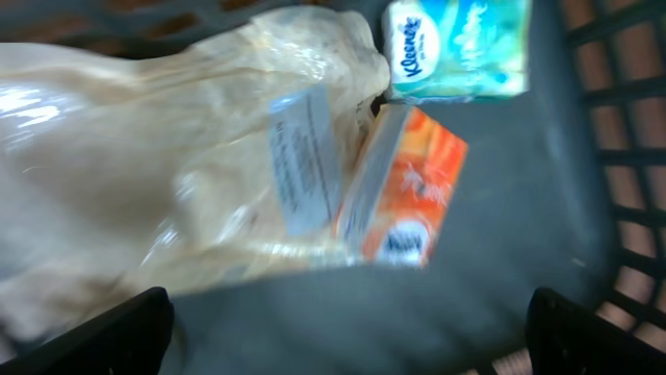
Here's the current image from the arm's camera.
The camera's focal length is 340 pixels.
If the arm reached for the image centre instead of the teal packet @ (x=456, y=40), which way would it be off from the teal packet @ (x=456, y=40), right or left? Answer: Left.
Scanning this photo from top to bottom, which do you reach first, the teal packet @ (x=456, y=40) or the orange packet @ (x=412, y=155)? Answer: The teal packet.
